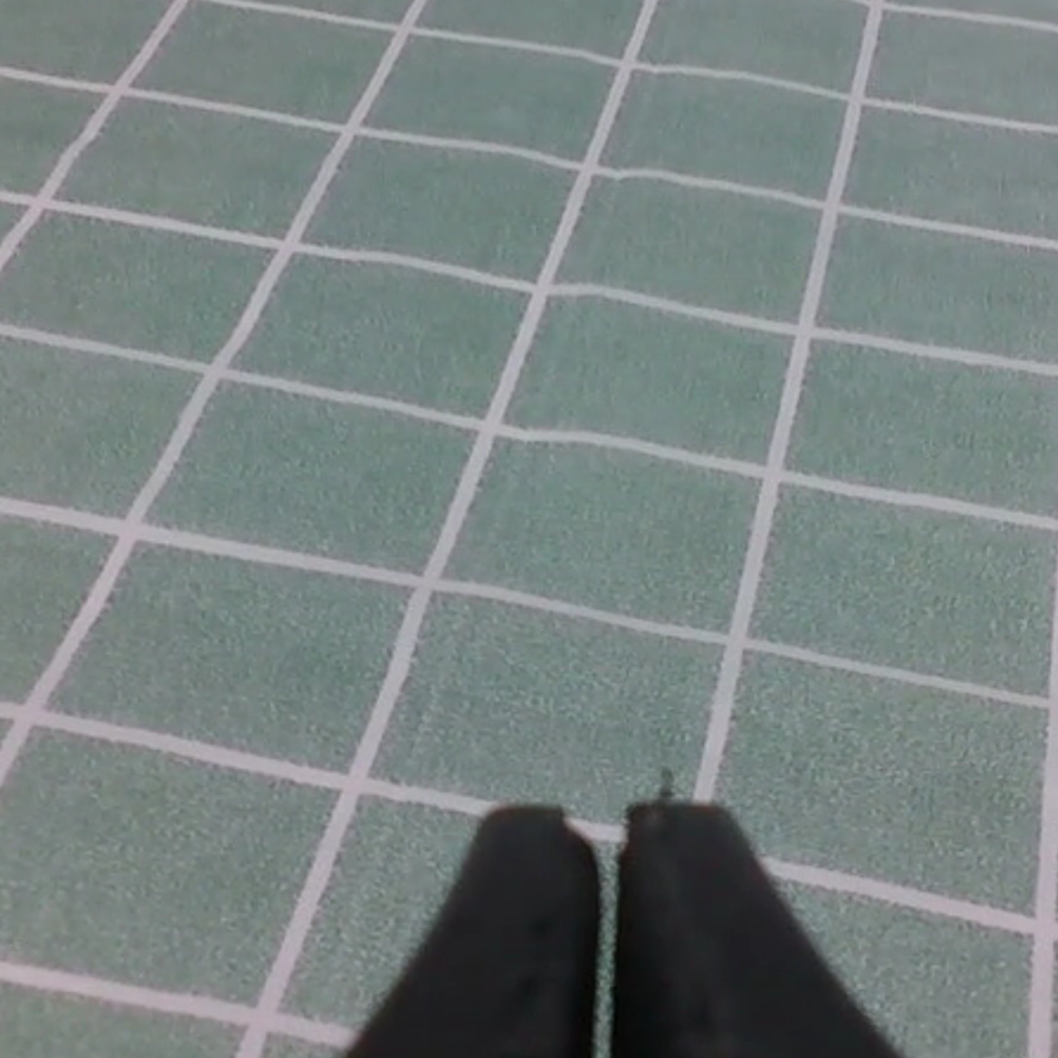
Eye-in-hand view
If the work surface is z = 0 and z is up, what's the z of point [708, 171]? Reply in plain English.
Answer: Measured up from the work surface, point [708, 171] is at 0.0 centimeters.
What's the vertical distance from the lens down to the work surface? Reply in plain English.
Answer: The lens's height over the work surface is 22.4 centimeters.
